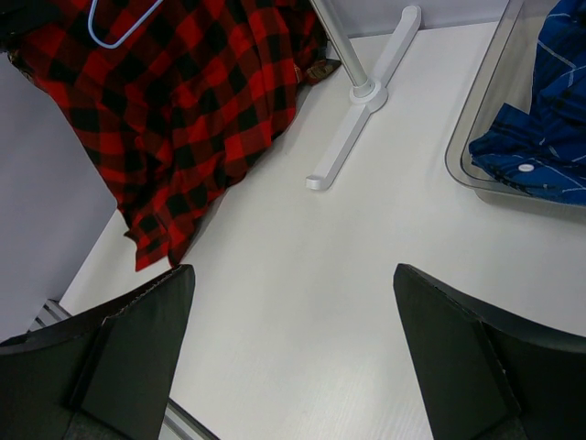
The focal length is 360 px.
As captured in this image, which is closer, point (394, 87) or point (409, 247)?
point (409, 247)

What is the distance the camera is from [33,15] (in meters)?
0.427

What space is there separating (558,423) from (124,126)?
667 millimetres

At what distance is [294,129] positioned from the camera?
0.651 metres

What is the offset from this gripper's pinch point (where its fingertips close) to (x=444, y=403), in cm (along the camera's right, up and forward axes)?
(4.3, -3.1, -5.0)

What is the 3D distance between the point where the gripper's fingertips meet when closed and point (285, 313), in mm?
358

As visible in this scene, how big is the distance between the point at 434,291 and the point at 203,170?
1.877 ft

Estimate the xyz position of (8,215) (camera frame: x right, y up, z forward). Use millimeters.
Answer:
(-571, 16, 703)

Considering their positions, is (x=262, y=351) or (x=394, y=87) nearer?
(x=262, y=351)

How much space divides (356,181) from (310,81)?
25.6 centimetres

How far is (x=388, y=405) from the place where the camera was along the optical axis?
0.383 meters

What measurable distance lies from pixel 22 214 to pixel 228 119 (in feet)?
1.571

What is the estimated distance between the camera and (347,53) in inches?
20.02

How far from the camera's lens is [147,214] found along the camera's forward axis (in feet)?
2.250

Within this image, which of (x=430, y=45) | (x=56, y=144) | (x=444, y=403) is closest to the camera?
(x=444, y=403)

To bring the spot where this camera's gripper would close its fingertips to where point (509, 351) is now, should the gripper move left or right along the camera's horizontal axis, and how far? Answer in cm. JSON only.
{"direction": "right", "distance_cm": 4.3}

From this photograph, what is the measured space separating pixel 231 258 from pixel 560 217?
44.6 centimetres

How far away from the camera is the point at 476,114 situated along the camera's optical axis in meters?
0.395

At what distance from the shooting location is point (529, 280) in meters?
0.371

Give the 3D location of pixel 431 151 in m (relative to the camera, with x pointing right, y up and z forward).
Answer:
(0.187, 0.100, 0.496)

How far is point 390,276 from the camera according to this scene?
445 mm

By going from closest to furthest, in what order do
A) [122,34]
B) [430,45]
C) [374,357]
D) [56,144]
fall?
1. [374,357]
2. [122,34]
3. [430,45]
4. [56,144]

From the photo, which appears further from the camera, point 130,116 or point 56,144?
point 56,144

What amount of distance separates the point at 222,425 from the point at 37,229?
0.588m

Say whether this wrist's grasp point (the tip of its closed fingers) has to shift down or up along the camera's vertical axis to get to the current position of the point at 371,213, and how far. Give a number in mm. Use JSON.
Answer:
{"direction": "up", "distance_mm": 34}

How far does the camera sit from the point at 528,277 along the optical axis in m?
0.373

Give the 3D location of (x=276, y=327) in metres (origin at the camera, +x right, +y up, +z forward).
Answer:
(-0.028, -0.141, 0.489)
